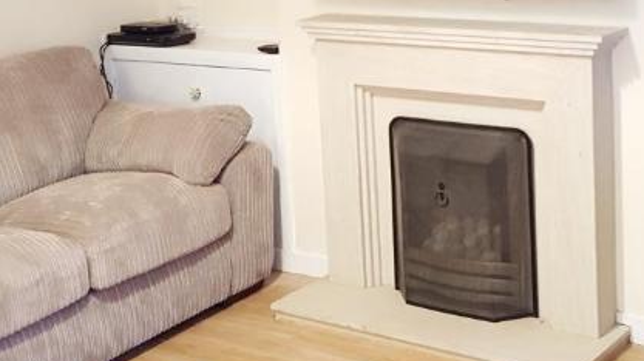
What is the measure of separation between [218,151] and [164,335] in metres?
0.65

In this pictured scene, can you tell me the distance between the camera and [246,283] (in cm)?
425

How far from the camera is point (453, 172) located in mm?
3844

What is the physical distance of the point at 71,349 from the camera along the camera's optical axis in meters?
3.61

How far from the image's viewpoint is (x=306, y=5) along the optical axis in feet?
13.6

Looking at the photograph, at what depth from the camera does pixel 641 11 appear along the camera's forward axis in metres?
3.37

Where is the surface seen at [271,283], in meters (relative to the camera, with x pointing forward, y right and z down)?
(4.43, -0.19, 0.39)

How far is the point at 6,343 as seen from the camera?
343cm

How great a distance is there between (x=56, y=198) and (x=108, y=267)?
0.42 meters

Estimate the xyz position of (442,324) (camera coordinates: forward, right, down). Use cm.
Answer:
(383, 40, 47)

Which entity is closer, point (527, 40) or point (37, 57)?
point (527, 40)

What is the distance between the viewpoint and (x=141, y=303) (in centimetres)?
383

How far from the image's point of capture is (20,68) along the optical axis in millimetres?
4237

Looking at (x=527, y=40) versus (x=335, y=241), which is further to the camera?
(x=335, y=241)

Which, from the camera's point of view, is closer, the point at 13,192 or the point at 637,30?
the point at 637,30

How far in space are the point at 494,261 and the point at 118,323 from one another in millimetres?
1232

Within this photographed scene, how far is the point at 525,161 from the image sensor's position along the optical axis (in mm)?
3653

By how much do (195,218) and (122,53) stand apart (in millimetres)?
1081

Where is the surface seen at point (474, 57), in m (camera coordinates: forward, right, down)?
(3.62, 0.49, -0.39)

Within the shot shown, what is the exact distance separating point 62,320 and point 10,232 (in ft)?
1.03

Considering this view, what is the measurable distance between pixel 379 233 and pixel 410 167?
0.98 feet
